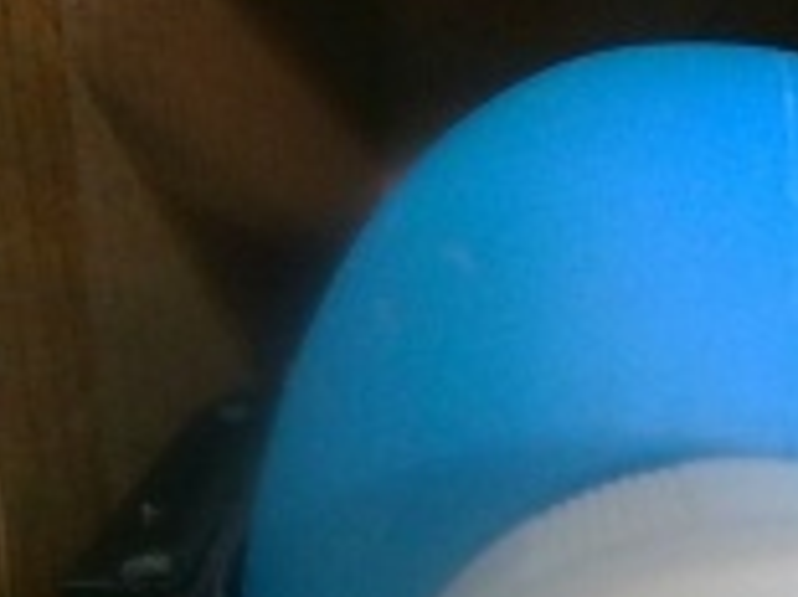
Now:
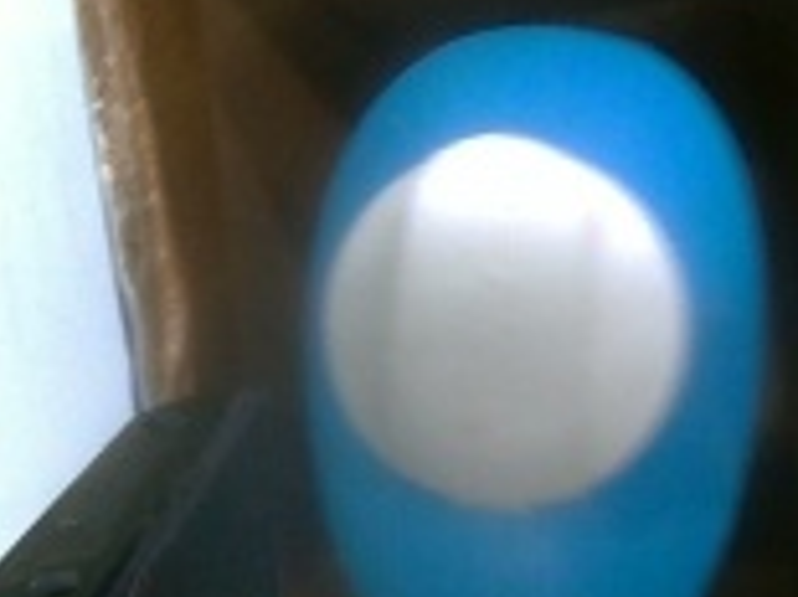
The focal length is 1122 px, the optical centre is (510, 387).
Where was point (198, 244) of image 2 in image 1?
[28, 377]
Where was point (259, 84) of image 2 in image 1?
[164, 36]
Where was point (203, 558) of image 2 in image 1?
on the gripper
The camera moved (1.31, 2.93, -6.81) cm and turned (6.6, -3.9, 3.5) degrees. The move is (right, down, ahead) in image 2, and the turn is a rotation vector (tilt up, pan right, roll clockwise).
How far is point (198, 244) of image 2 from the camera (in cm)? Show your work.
Match in image 1: (28, 377)
Lens distortion: small
Without the rotation = (28, 377) rotated by (-6.6, 3.9, -3.5) degrees = (117, 532)
Disparity in y = 532 − 244 = 288 px
Pixels from centre = 532 − 387 = 145 px
Depth = (focal length × move down − pixels from centre × move ahead) ÷ disparity = (1122 × 2.93 − 145 × (-6.81)) ÷ 288 = (3287.46 − (-987.45)) ÷ 288 = 4274.91 ÷ 288 = 14.8 cm
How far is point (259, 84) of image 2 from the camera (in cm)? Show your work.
Match in image 1: (164, 36)
Lens distortion: small
Without the rotation = (164, 36) rotated by (-6.6, 3.9, -3.5) degrees = (238, 197)
Disparity in y = 197 − 84 = 113 px
Pixels from centre = 197 − 387 = -190 px
Depth = (focal length × move down − pixels from centre × move ahead) ÷ disparity = (1122 × 2.93 − (-190) × (-6.81)) ÷ 113 = (3287.46 − 1293.9) ÷ 113 = 1993.56 ÷ 113 = 17.6 cm
